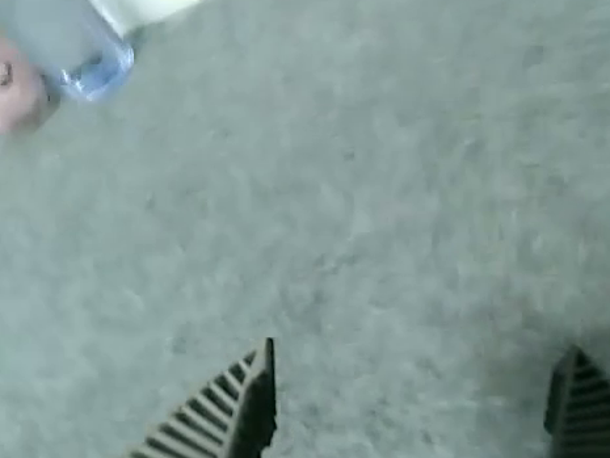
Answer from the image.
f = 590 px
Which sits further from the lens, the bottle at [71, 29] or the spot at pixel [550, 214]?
bottle at [71, 29]
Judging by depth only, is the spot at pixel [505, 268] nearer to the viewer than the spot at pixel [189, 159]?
yes
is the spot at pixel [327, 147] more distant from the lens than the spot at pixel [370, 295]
yes
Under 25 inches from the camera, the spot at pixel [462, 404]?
yes
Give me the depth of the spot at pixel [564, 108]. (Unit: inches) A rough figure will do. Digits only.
13
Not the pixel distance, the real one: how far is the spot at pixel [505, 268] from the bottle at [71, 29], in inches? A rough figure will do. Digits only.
15
